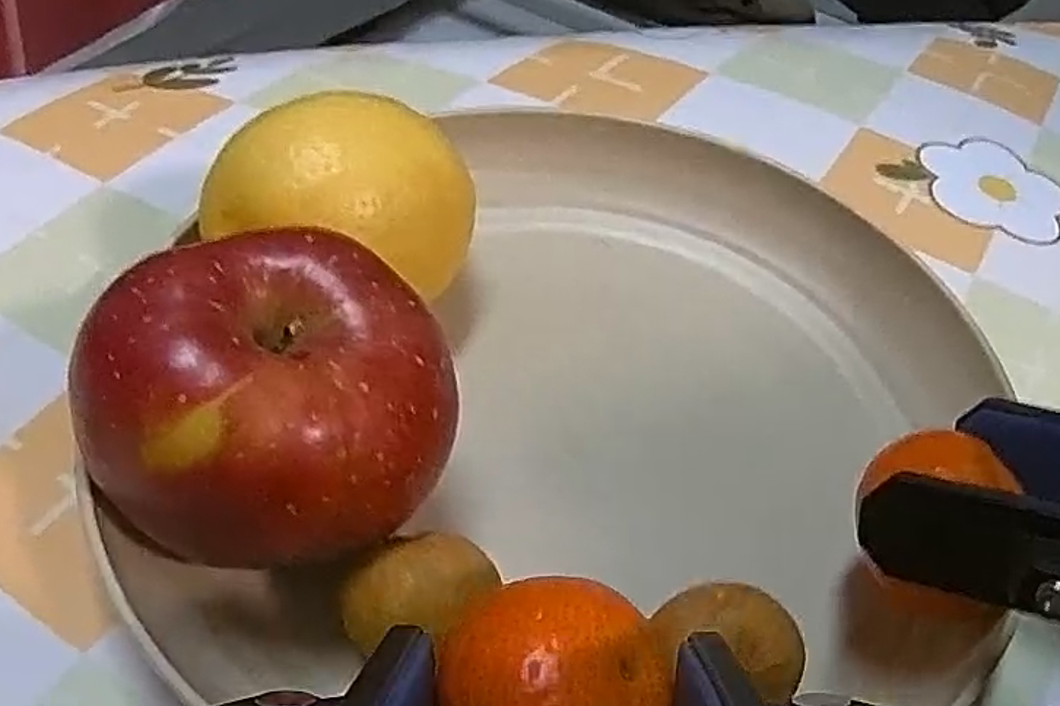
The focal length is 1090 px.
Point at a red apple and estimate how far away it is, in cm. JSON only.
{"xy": [259, 388], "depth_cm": 17.0}
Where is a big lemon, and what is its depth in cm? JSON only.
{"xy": [355, 164], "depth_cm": 22.2}
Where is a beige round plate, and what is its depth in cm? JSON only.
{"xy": [688, 349], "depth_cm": 26.4}
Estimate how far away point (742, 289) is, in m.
0.278
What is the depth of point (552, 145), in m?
0.289
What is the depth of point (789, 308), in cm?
27.4
